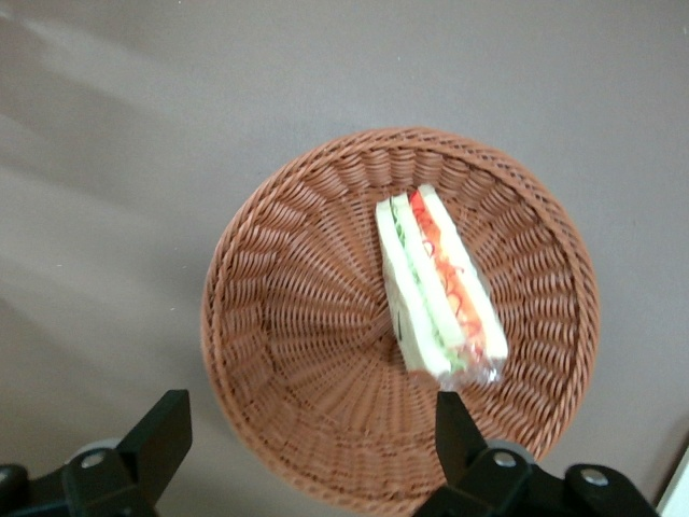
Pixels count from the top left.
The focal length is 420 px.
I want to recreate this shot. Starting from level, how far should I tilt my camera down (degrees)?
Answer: approx. 86 deg
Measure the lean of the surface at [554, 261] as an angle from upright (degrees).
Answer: approx. 27 deg
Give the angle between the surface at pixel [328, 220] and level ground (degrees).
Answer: approx. 4 deg
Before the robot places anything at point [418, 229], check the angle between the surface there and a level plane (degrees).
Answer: approx. 51 deg
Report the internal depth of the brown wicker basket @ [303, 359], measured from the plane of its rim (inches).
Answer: approx. 2 inches
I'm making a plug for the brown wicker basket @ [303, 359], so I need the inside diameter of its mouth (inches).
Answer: approx. 11 inches
